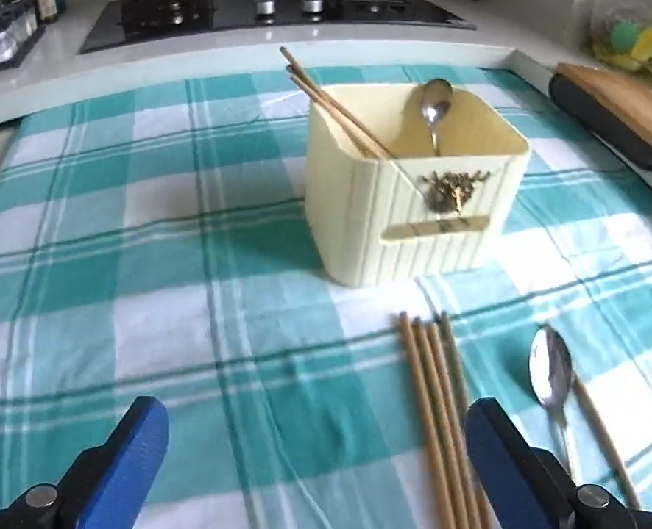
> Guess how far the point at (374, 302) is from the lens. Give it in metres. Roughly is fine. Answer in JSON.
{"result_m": 0.37}
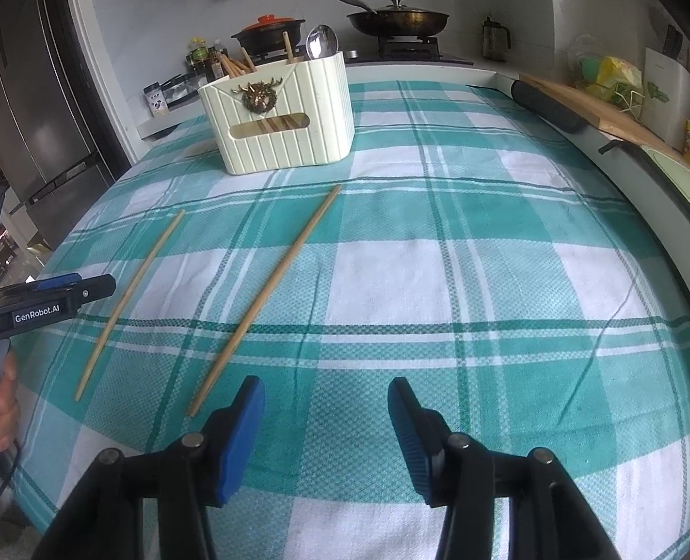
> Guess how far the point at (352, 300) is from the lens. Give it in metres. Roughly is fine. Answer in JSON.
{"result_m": 0.19}
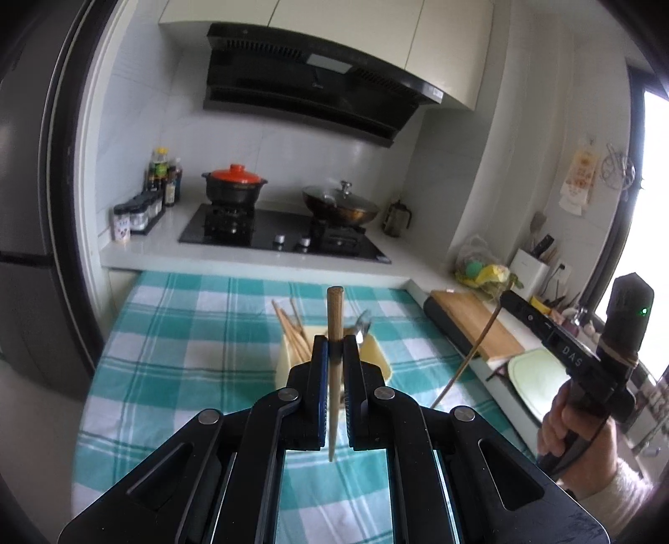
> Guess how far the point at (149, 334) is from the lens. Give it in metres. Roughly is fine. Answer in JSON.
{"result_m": 0.44}
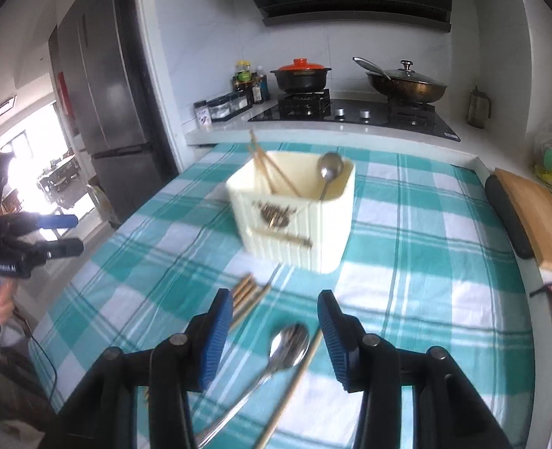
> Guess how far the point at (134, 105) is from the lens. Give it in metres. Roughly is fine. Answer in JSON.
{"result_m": 0.77}
